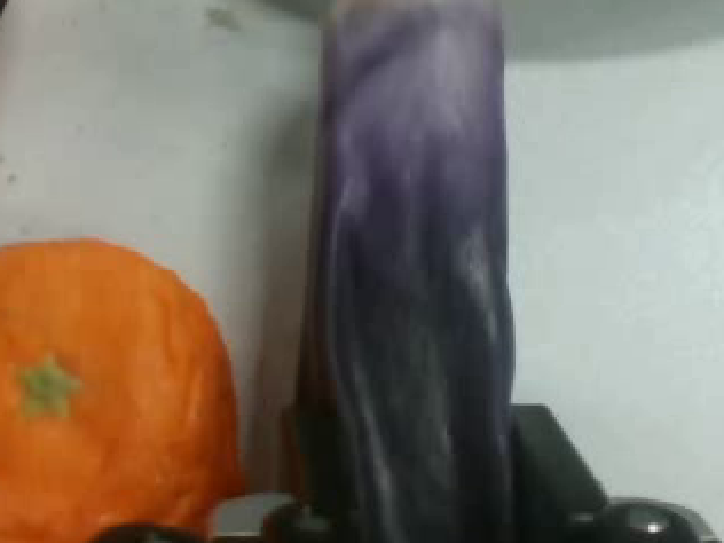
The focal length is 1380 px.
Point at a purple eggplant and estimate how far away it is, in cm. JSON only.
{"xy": [415, 255], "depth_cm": 17.8}
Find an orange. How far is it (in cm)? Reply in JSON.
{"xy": [53, 418], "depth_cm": 18.9}
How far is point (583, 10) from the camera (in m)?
0.255
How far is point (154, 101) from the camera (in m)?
0.256
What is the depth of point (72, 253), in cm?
20.3
